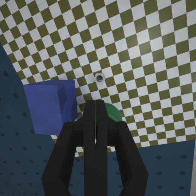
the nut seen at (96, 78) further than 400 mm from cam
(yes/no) no
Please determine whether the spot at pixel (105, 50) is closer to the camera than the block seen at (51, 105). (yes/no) no
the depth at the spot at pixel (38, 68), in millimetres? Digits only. 191
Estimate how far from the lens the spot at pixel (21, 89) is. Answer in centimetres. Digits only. 21.3
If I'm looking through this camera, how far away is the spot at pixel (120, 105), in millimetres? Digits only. 191
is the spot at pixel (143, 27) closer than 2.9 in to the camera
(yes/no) no
